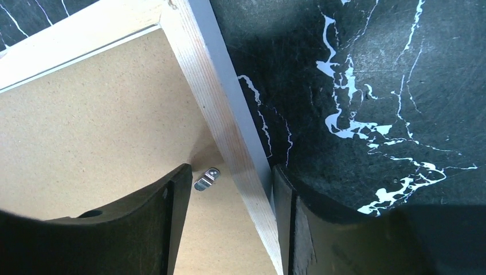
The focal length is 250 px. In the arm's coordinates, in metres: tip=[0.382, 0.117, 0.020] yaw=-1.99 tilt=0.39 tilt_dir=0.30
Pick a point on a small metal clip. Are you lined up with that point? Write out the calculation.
Small metal clip: pixel (203, 183)
Going straight down, the gripper lands at: (230, 169)
Offset right in the image ≈ -0.017 m
Offset up in the image ≈ -0.013 m
Image right, in the arm's axes = (cos(yaw), sin(yaw)) = (cos(-1.99), sin(-1.99)) = (-0.407, -0.913)
Image up, in the arm's axes = (-sin(yaw), cos(yaw)) = (0.913, -0.407)
Move = offset right * image right + offset up * image up = -0.017 * (-0.407, -0.913) + (-0.013) * (0.913, -0.407) = (-0.005, 0.021) m
Goal = tip + move = (0.382, 0.117) + (-0.005, 0.021) = (0.377, 0.138) m
Distance to move = sqrt((-0.005)^2 + 0.021^2) = 0.022 m
Lined up (within 0.02 m)? 0.022 >= 0.02, so no
